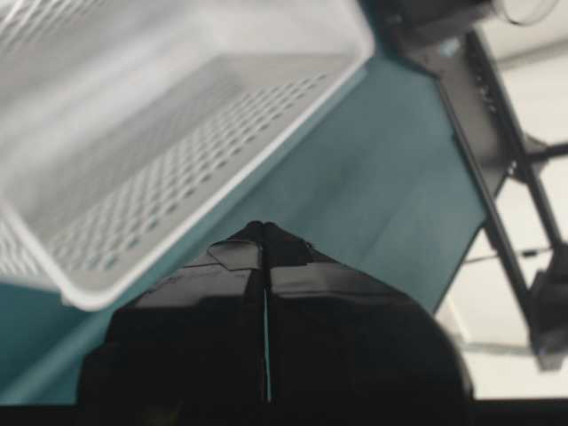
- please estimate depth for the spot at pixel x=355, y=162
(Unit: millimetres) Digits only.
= 574
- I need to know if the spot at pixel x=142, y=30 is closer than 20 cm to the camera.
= No.
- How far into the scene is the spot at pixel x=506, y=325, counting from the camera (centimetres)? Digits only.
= 206.9
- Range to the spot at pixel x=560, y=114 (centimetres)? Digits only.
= 141.3
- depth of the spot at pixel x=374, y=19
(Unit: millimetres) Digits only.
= 625
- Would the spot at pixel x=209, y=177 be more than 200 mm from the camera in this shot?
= Yes.
